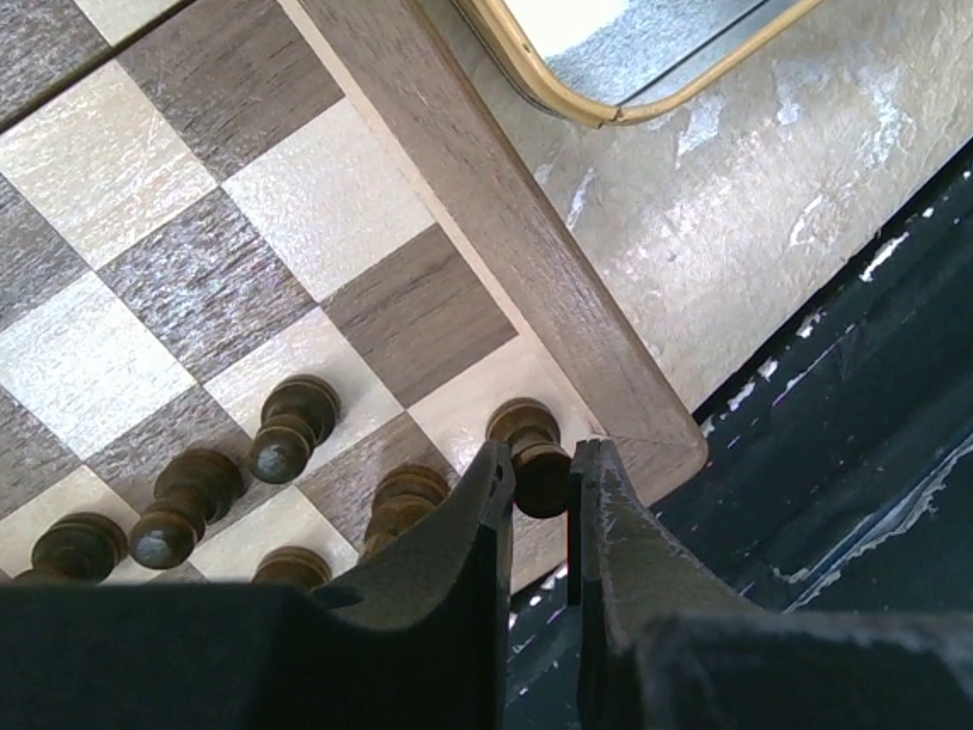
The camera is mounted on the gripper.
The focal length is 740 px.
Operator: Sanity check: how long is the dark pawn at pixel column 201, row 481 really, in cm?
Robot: 2.8 cm
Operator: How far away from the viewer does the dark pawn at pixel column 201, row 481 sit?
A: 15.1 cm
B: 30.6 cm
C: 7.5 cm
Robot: A: 15.1 cm
